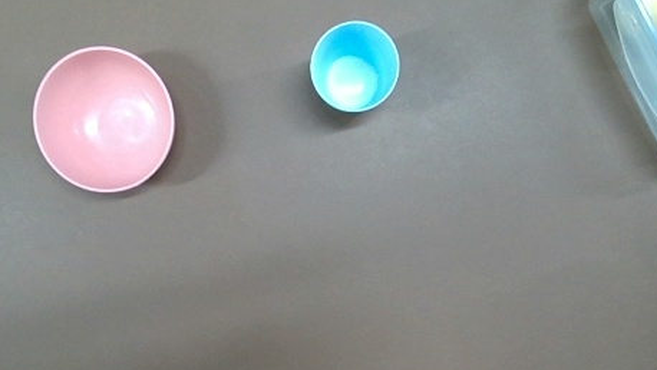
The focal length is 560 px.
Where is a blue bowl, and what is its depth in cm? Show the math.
Pixel: (356, 56)
Edge pixels: (347, 22), (362, 111)
Apparent span = √((362 - 347)² + (111 - 22)²) = 90 px
True span ≈ 9.0 cm
Depth = focal length · true span / apparent span = 560 · 9.0 / 90 = 56.0 cm
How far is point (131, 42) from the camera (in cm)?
56.0
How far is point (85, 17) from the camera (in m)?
0.559
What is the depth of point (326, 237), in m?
0.579
